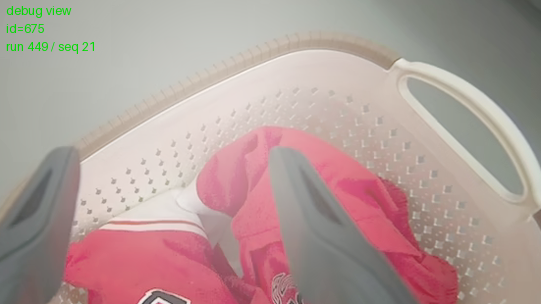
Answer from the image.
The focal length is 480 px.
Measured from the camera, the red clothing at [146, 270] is 299 mm away.
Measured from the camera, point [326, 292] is 80 mm away.
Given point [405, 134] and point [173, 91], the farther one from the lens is point [405, 134].
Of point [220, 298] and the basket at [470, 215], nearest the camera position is point [220, 298].
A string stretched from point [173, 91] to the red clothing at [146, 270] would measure 115 mm.
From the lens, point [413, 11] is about 567 mm away.
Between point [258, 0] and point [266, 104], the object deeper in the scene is point [258, 0].
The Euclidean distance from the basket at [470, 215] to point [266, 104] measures 153 mm.
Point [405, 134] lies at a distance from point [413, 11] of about 272 mm.
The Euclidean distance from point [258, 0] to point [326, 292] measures 518 mm.
